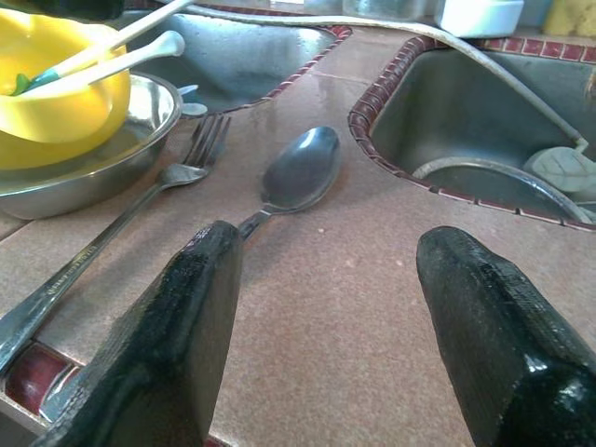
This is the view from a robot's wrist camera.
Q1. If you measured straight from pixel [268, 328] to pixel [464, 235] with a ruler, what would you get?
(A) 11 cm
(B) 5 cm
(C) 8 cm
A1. (C) 8 cm

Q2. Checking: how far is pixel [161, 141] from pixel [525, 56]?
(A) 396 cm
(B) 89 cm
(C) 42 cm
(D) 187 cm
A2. (C) 42 cm

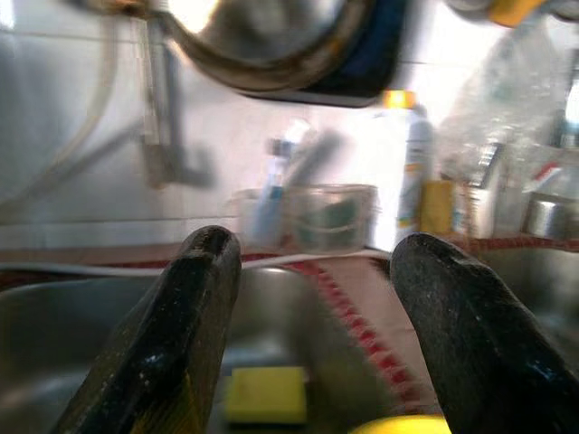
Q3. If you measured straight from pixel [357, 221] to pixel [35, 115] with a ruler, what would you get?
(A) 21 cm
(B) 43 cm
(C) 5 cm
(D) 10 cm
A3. (B) 43 cm

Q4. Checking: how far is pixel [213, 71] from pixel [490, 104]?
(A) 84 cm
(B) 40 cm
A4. (B) 40 cm

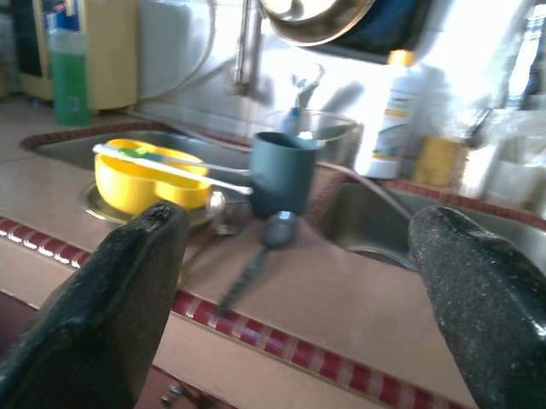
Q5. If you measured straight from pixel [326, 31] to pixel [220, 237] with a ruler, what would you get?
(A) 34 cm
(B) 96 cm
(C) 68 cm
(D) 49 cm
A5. (D) 49 cm

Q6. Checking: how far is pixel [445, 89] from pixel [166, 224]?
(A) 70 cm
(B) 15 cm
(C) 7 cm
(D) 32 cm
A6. (A) 70 cm

